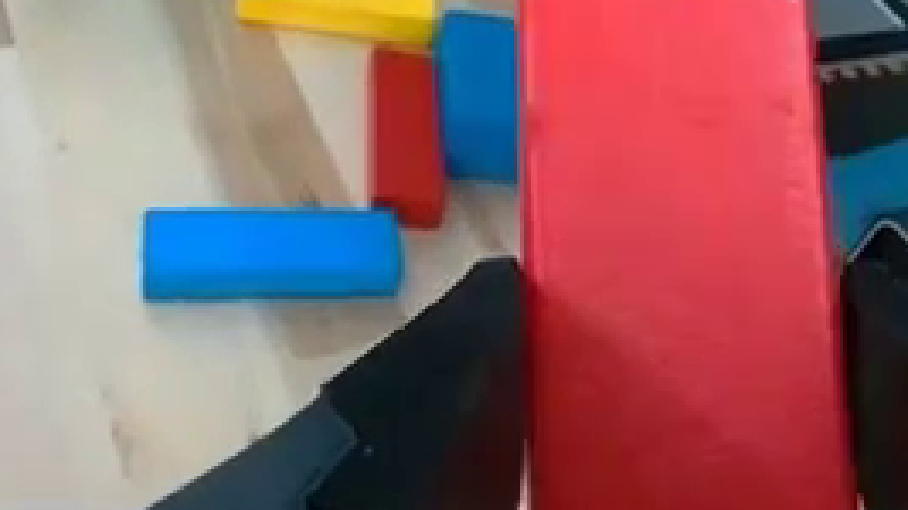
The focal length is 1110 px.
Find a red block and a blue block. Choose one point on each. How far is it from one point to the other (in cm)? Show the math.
Red block: at (678, 229), depth ≈ 9.9 cm
Blue block: at (222, 253), depth ≈ 32.0 cm
Offset across the image ≈ 11.7 cm
Depth offset = 32.0 - 9.9 = 22.1 cm
Distance = √(offset across the image² + depth offset²) = √(11.7² + 22.1²) = 25.0 cm
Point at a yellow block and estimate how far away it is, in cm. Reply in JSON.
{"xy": [375, 8], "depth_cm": 42.7}
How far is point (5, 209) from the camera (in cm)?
32.7
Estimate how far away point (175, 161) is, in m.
0.36
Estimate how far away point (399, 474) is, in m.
0.06
